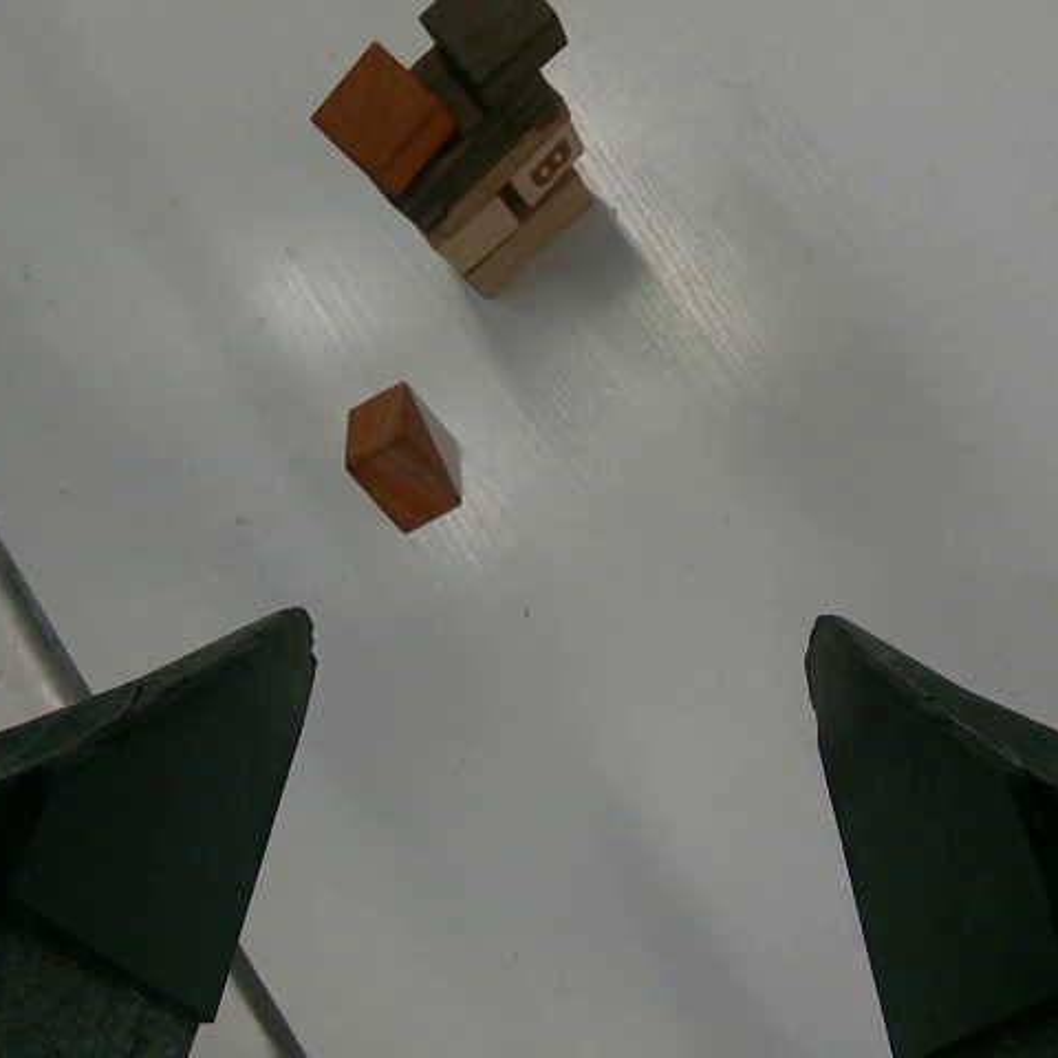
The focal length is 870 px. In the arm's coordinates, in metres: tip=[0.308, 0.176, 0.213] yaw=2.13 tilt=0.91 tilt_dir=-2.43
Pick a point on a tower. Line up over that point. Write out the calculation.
Tower: at (479, 133)
Where the gripper would land: (677, 582)
Error right in the image ≈ -0.050 m
Error up in the image ≈ 0.140 m
Image right, in the arm's axes = (cos(yaw), sin(yaw)) = (cos(2.13), sin(2.13)) = (-0.531, 0.848)
Image up, in the arm's axes = (-sin(yaw), cos(yaw)) = (-0.848, -0.531)
Move = error right · image right + error up · image up = -0.050 · (-0.531, 0.848) + 0.140 · (-0.848, -0.531) = (-0.092, -0.117) m
Goal = tip + move = (0.308, 0.176) + (-0.092, -0.117) = (0.216, 0.059) m
Distance to move = √((-0.092)² + (-0.117)²) = 0.149 m
Lined up to begin with (within 0.02 m)? 0.149 ≥ 0.02, so no
